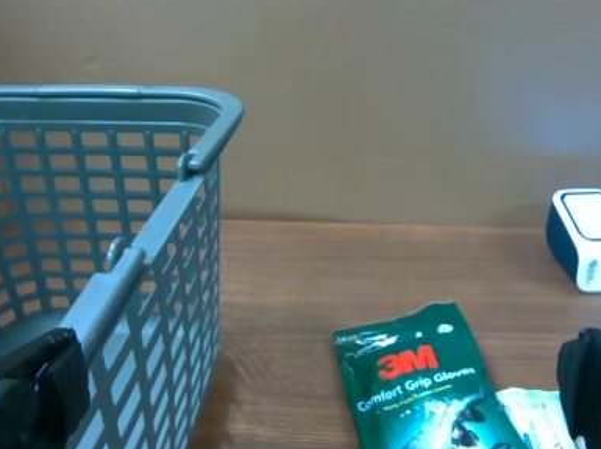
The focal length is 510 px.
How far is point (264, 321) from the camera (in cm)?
58.9
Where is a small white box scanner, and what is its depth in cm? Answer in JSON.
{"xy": [595, 239], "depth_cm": 62.4}
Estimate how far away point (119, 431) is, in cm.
27.8
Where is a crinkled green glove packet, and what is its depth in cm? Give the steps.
Location: (420, 395)
Endpoints: (353, 414), (488, 377)
Span in the image = √((488 − 353)² + (414 − 377)²) = 140 px
Physical span ≈ 12.7 cm
Distance = focal length × physical span / span in the image = 510 × 12.7 / 140 = 46.3 cm
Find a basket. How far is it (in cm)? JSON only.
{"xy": [5, 184], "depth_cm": 50.9}
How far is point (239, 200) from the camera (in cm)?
79.4
